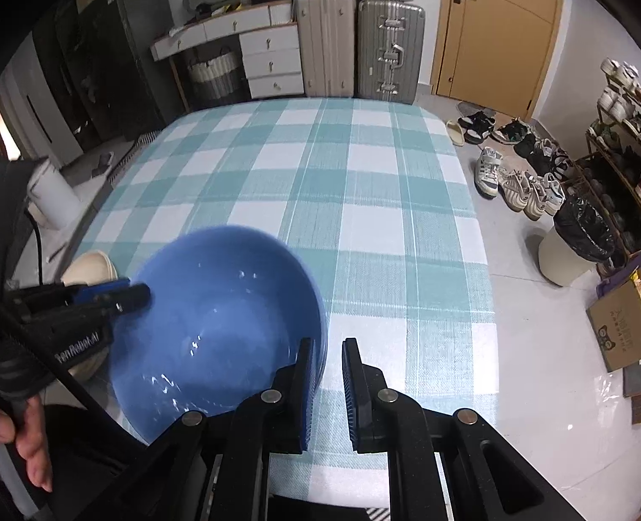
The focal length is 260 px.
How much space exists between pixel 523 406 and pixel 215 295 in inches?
34.56

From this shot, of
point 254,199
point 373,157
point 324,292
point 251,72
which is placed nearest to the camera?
point 324,292

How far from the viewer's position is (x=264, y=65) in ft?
3.92

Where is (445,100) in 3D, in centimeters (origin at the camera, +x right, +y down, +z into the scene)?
(93.3, -125.8, 154.2)

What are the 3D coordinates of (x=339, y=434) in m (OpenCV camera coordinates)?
(0.016, 0.153, 0.192)

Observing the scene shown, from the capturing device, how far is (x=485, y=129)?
115.5cm

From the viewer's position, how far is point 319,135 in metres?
0.43

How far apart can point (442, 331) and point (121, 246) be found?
0.47 meters

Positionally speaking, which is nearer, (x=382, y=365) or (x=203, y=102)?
(x=382, y=365)

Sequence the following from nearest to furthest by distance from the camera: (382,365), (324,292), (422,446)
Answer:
(422,446)
(382,365)
(324,292)

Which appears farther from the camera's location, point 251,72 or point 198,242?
point 251,72

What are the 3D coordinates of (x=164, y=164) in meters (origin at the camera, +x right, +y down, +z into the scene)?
(-0.324, -0.207, 0.443)

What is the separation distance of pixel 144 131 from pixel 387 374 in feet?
7.57

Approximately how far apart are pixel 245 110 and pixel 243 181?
0.29 meters

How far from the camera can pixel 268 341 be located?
0.22 m

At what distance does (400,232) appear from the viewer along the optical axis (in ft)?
1.00

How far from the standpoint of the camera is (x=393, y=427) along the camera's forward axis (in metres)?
0.06

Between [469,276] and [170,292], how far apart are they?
0.31 metres

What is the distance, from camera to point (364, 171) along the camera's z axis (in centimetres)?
36.9

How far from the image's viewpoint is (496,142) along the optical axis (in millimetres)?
1200

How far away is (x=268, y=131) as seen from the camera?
45.7cm

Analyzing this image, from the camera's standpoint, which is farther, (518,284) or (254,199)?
(518,284)

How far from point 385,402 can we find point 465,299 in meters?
0.23
